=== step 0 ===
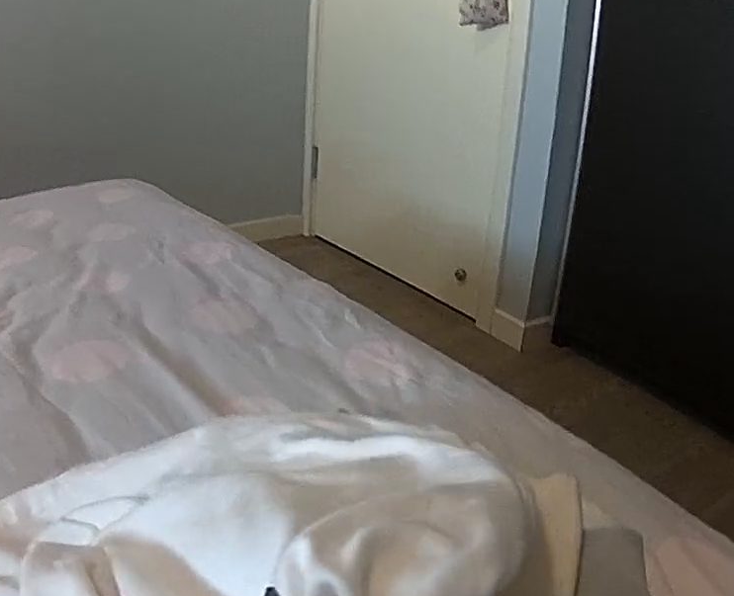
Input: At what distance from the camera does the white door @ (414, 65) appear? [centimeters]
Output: Roughly 188 cm from the viewpoint.
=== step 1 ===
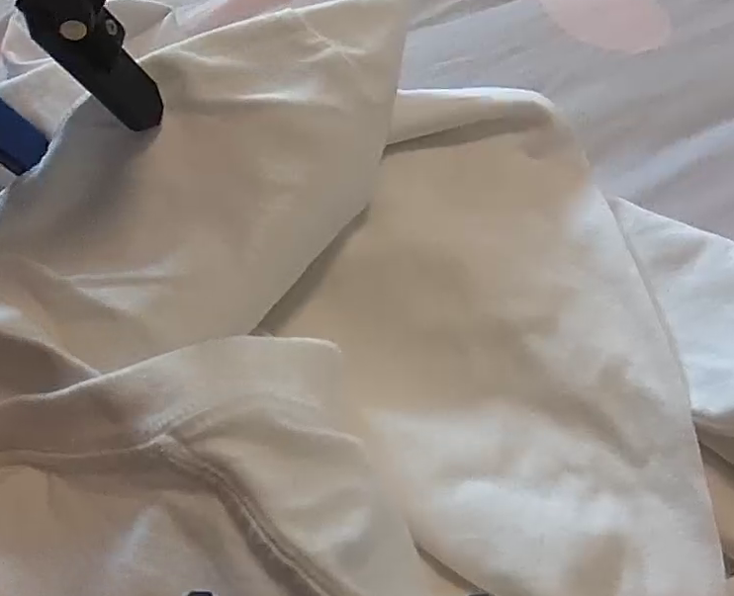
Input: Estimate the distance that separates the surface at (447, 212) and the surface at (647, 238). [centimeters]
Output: Looks like 7 cm.
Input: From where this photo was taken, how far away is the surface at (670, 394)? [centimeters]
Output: Estimated at 21 cm.
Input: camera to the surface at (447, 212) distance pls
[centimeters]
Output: 24 cm, roughly.
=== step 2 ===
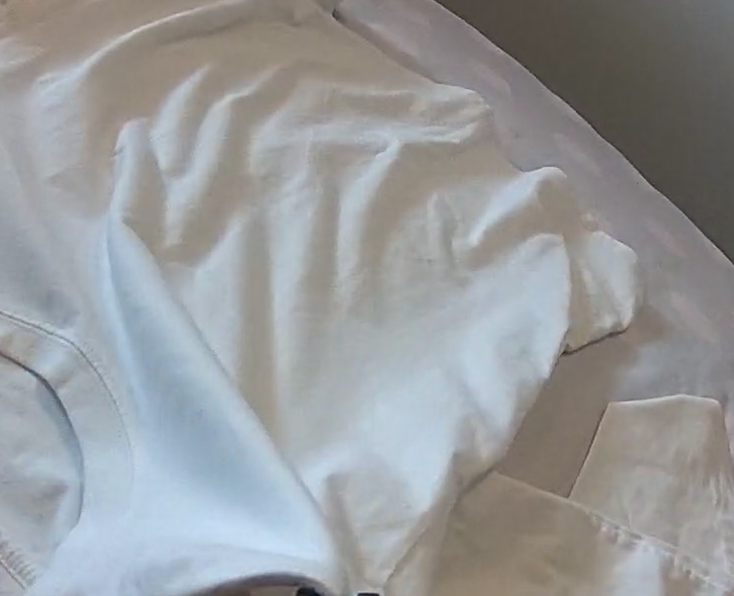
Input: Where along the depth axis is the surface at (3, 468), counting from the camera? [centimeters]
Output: That's 24 cm.
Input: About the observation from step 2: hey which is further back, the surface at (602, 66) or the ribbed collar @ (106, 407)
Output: The surface at (602, 66) is the farther one.
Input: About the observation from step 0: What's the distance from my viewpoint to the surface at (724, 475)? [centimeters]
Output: The depth is 132 cm.
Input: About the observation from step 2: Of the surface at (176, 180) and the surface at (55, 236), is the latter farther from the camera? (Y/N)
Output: N
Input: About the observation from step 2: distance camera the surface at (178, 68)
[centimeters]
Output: Depth: 51 cm.
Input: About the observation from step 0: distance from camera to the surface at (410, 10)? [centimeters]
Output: Close to 185 cm.
